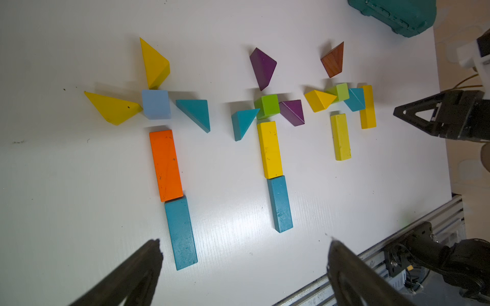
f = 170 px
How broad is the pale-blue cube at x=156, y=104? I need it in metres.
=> about 0.031m
